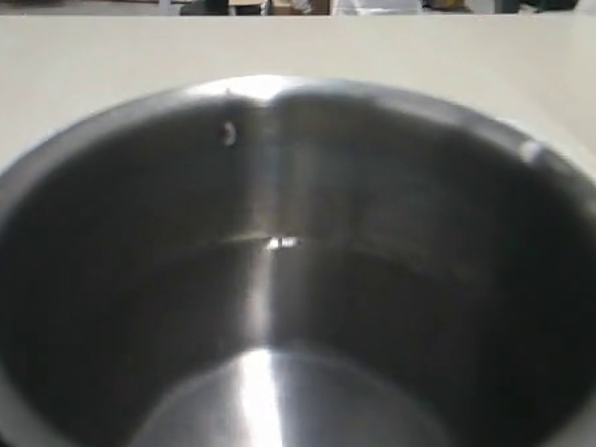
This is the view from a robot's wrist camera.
farther target (point (488,29), point (556,77)): Point (488,29)
sensor-to-point (185,48) distance: 19.0 inches
farther item, point (550,49) vs point (516,111): Point (550,49)
viewer distance to point (64,85): 16.3 inches
